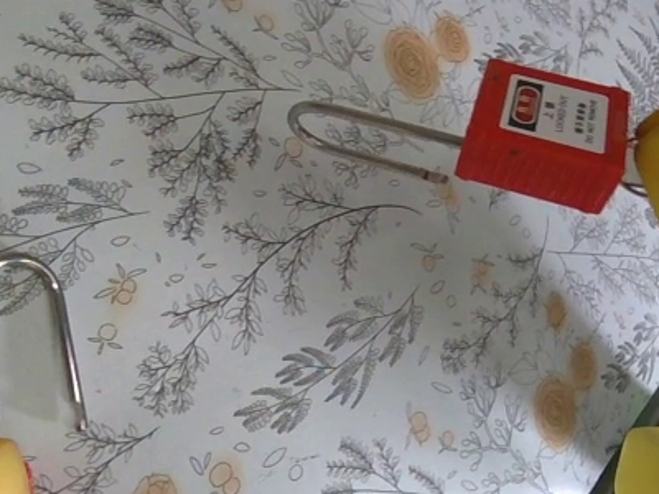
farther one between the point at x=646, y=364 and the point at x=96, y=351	point at x=646, y=364
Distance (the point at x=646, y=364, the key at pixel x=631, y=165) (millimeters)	278
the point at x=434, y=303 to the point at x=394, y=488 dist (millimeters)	85
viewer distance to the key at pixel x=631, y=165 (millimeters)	198
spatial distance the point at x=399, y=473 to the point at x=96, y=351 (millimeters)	142
